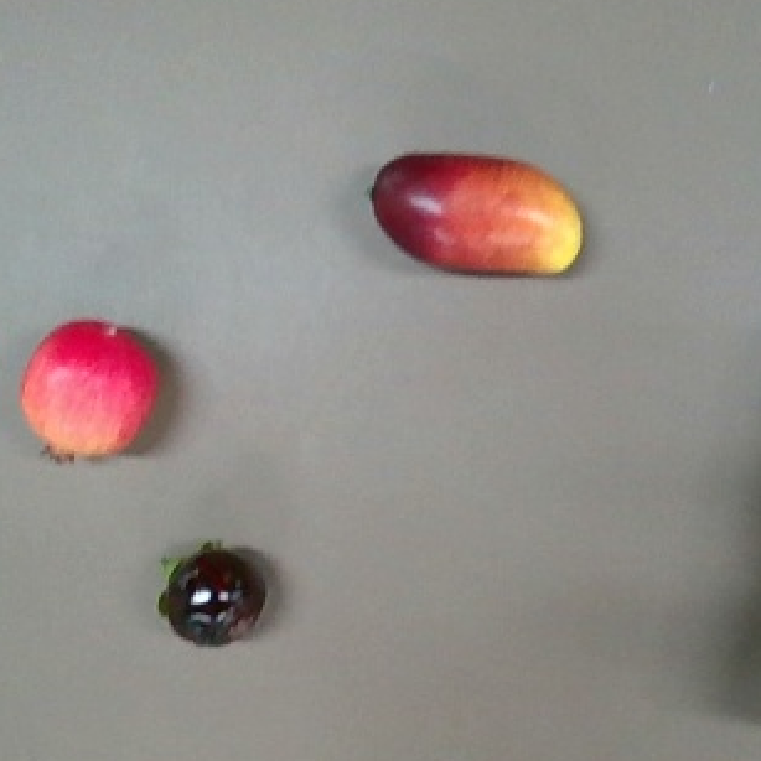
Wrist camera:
the red fruit at (90, 385) grasp width ... 7.7 centimeters
the dark fruit at (216, 591) grasp width ... 6.0 centimeters
the dark fruit at (216, 591) camera range ... 57.0 centimeters
